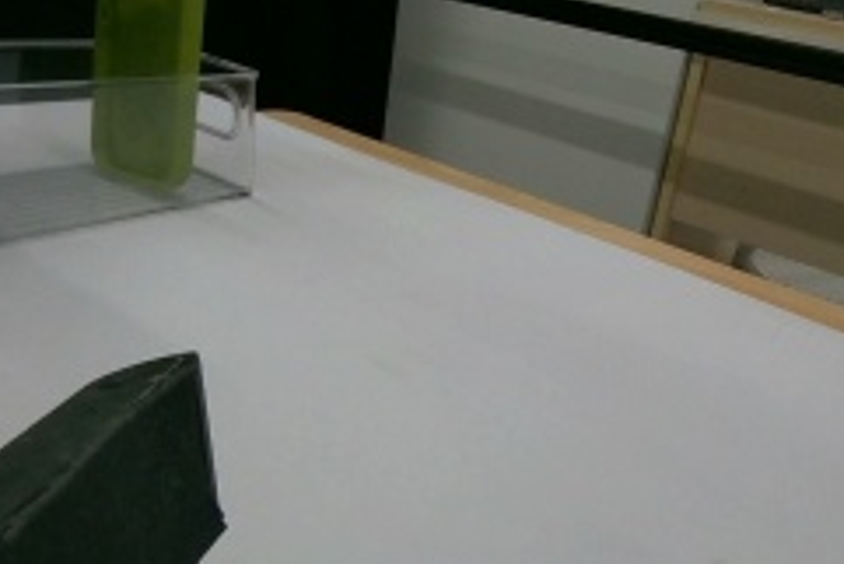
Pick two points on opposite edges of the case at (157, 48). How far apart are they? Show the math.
Real size ≈ 6.2 cm
Opposite edges: (97, 46), (201, 51)
Size in the image = sqrt((201 - 97)^2 + (51 - 46)^2) = 104 px
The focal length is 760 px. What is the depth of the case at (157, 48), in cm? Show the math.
Depth = focal length * real size / size in the image = 760 * 6.2 / 104 = 45.3 cm
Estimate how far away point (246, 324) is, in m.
0.328
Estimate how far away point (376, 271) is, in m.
0.395
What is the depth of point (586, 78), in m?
1.551
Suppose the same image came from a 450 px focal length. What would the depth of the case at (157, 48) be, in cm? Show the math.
Depth = focal length * real size / size in the image = 450 * 6.2 / 104 = 26.8 cm
